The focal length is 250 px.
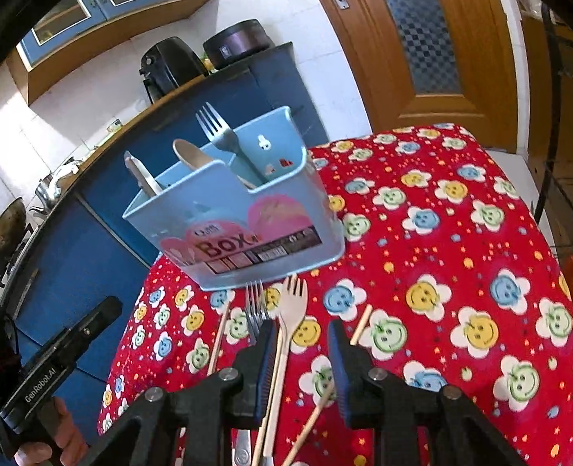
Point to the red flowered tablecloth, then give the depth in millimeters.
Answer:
(463,209), 212 millimeters

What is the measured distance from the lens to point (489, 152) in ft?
3.271

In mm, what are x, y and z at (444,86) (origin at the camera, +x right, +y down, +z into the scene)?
(770, -776, 920)

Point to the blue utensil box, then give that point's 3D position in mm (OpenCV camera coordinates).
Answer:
[235, 226], at (-44, -6, 212)

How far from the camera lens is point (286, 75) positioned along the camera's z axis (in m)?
1.149

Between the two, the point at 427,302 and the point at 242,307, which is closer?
the point at 427,302

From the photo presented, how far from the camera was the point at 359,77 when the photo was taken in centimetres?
111.0

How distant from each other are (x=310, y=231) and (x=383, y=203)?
0.108 metres

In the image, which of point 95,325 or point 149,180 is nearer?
point 95,325

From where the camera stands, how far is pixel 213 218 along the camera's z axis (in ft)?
0.672

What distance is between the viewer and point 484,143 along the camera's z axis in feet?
3.260

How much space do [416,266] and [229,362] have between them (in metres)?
0.197

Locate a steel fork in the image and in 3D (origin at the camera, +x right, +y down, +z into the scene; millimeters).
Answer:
(255,307), at (-32, 75, 246)

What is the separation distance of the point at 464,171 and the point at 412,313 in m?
0.200

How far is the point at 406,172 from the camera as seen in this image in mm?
293

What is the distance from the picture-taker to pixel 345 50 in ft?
3.343

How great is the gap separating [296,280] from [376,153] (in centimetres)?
23.7

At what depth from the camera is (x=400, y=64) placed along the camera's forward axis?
0.954 meters

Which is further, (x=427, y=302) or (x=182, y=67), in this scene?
(x=182, y=67)

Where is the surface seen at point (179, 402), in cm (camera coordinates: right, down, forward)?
(-3.8, 5.6, 6.5)

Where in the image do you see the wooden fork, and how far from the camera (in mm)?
(290, 320), 216 mm
